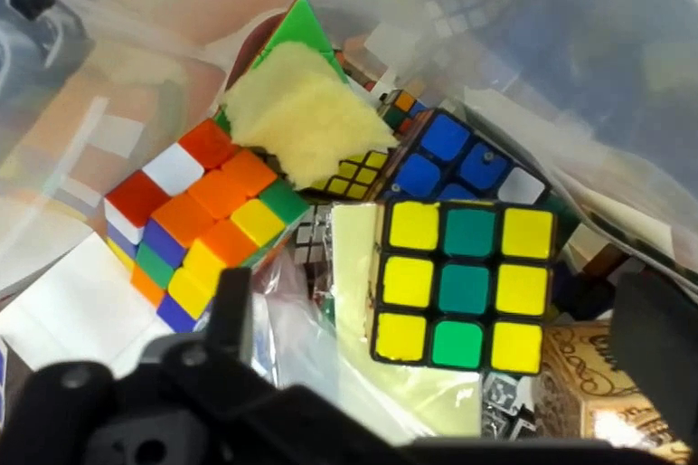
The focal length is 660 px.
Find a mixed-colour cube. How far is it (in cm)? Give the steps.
Position in the image: (460, 276)
Endpoints: (372, 276), (548, 292)
Size in pixels = √((548 - 372)² + (292 - 276)²) = 177 px
Physical size ≈ 5.7 cm
Depth = focal length × physical size / size in pixels = 660 × 5.7 / 177 = 21.3 cm
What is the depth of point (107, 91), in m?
0.246
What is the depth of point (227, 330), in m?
0.127
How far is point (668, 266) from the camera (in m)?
0.239
